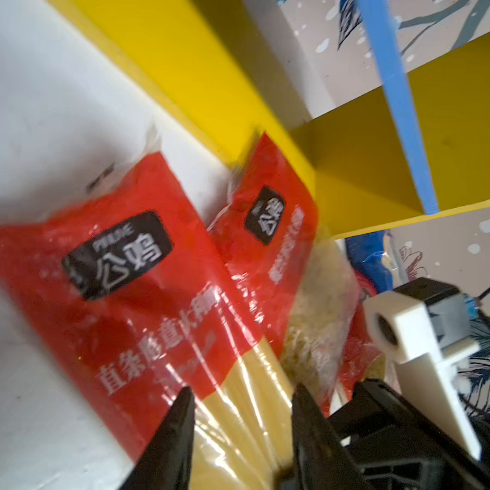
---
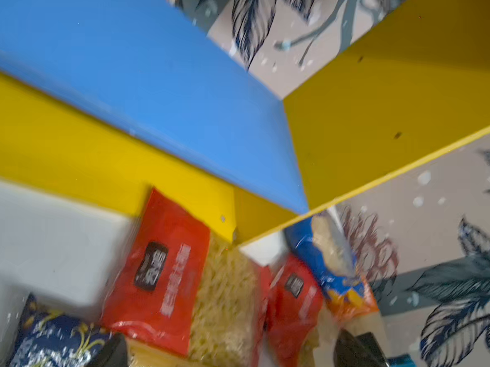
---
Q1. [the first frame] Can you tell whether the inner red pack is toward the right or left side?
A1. left

